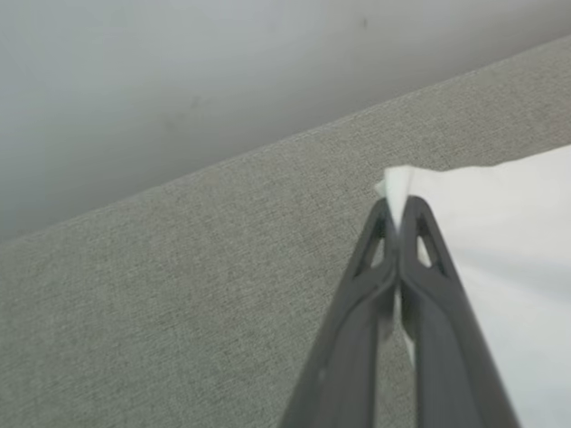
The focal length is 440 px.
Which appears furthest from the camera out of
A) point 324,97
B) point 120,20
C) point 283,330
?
point 324,97

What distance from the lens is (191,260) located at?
0.677 feet

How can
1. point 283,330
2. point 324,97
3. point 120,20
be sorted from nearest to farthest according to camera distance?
point 283,330, point 120,20, point 324,97

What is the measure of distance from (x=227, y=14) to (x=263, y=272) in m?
0.228

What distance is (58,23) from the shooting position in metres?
0.313

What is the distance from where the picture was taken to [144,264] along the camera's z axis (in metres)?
0.208

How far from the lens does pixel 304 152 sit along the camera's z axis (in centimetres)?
23.3

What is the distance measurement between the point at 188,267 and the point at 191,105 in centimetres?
24.2

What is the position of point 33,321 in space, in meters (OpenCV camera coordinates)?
(-0.096, 0.041, 0.202)

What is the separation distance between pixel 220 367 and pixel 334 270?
56 mm

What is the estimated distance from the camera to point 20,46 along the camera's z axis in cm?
32.1

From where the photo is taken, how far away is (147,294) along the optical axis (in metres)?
0.201

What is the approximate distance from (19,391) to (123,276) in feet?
0.168

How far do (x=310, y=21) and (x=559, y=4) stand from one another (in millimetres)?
300

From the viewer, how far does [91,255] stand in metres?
0.214

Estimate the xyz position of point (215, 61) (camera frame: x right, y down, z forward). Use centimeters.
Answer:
(-5.7, -12.6, 37.7)

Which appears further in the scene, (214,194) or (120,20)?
(120,20)

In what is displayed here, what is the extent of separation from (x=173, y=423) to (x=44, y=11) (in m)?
0.264

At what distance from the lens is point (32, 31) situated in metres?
0.314

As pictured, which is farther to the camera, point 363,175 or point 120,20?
point 120,20

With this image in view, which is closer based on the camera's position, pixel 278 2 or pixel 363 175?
pixel 363 175

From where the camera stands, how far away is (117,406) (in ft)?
0.593

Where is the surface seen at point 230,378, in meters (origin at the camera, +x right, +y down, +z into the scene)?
(-0.019, 0.060, 0.179)
